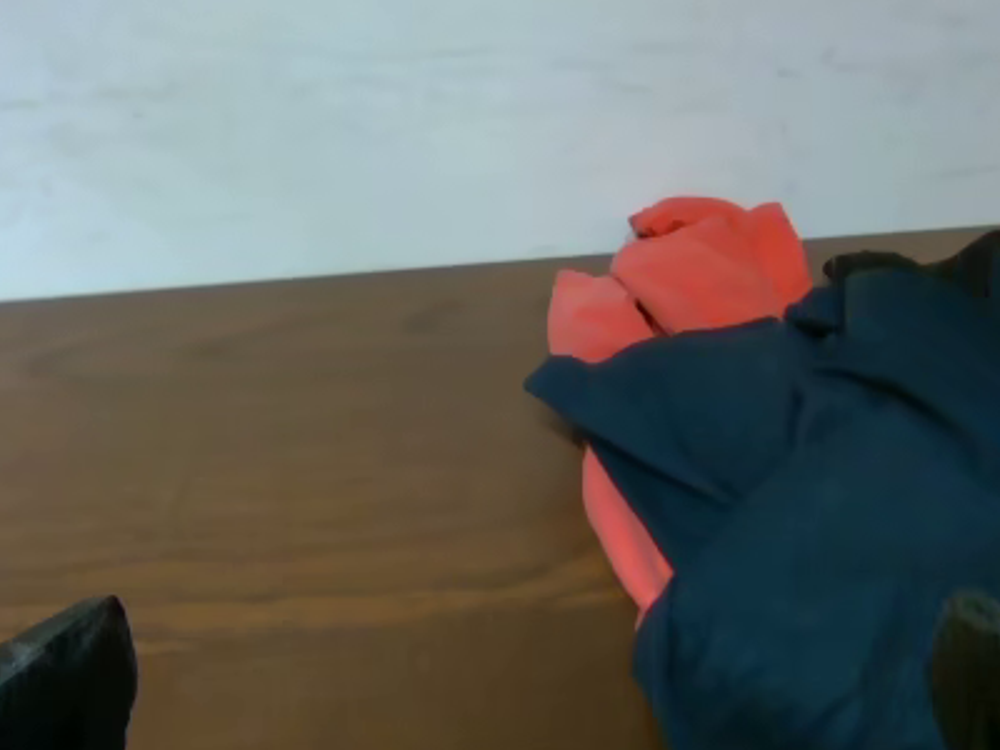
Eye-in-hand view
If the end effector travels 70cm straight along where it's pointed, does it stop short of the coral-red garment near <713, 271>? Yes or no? no
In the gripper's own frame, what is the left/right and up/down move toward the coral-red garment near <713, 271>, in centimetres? Move 11.5cm to the right and 8.7cm down.
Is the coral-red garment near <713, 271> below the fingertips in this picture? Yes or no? No.
